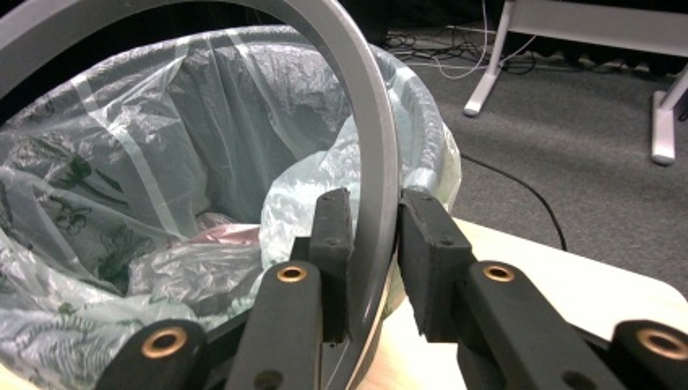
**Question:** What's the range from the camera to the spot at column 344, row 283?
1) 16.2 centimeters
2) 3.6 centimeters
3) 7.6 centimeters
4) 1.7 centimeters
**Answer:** 3) 7.6 centimeters

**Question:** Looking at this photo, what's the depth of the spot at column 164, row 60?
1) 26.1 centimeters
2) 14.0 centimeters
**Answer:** 1) 26.1 centimeters

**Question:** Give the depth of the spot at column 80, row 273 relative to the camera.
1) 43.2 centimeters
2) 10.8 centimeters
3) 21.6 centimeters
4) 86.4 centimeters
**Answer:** 3) 21.6 centimeters

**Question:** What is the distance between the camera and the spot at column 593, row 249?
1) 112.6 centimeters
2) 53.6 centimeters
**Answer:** 1) 112.6 centimeters

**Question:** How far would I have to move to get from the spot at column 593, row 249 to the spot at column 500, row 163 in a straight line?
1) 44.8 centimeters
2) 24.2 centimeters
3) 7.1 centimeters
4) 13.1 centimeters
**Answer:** 1) 44.8 centimeters

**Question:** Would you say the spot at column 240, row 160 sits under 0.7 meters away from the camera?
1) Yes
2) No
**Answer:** 1) Yes

